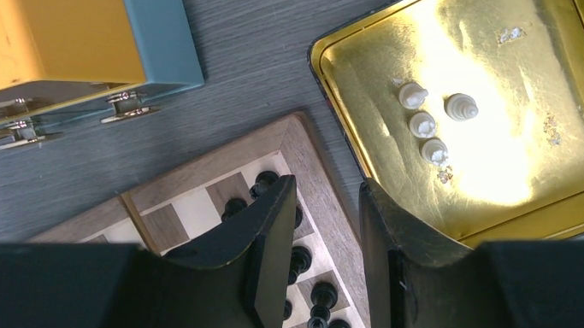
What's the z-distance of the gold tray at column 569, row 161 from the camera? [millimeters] Approximately 256 millimetres
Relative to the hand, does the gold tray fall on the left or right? Right
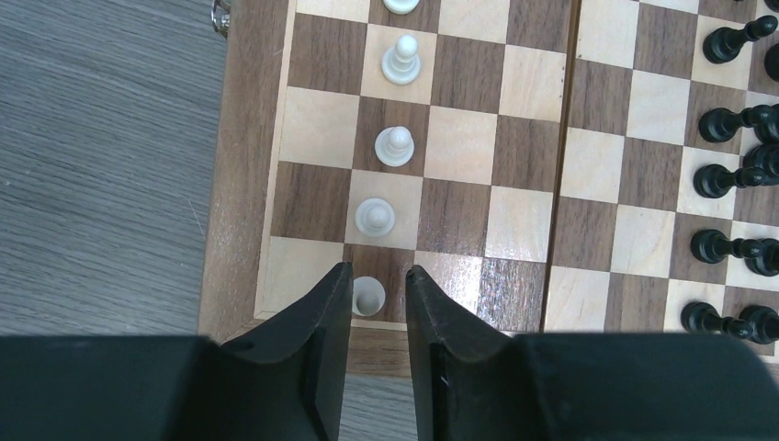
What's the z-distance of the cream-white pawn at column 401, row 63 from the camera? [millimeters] Approximately 154 millimetres
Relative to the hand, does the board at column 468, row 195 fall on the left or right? Right
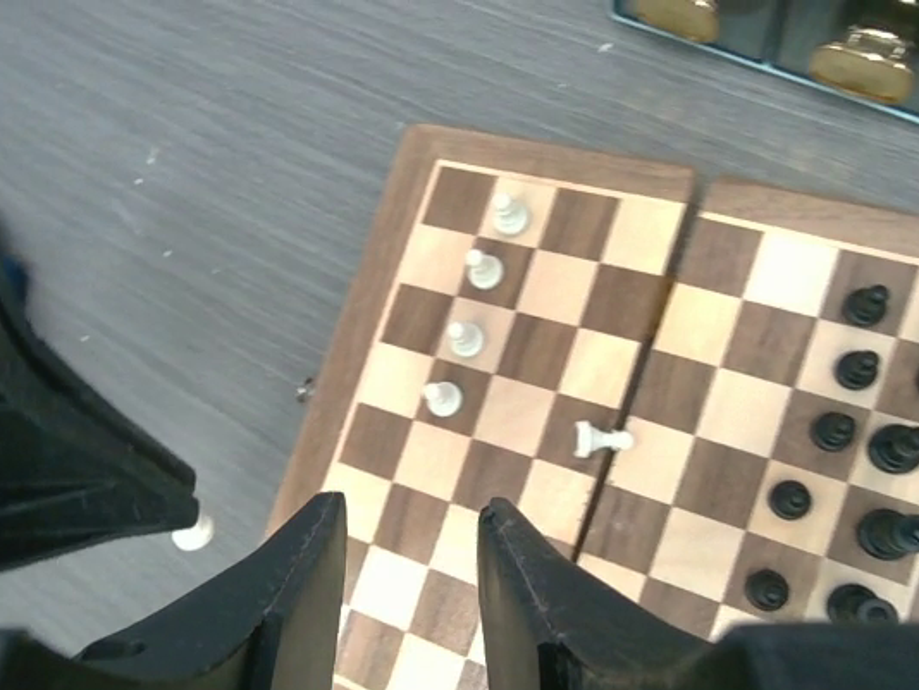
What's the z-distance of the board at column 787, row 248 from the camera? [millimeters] Approximately 309 millimetres
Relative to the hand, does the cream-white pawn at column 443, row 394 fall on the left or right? Right
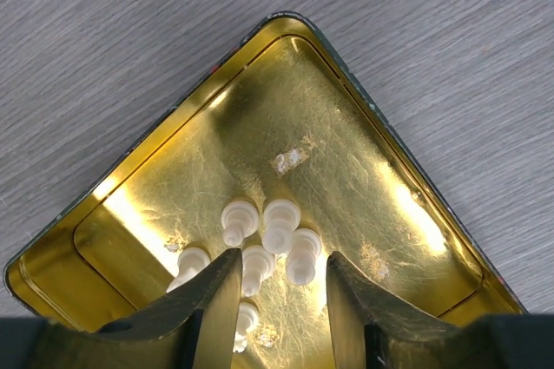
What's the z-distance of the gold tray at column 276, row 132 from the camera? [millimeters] Approximately 188 millimetres
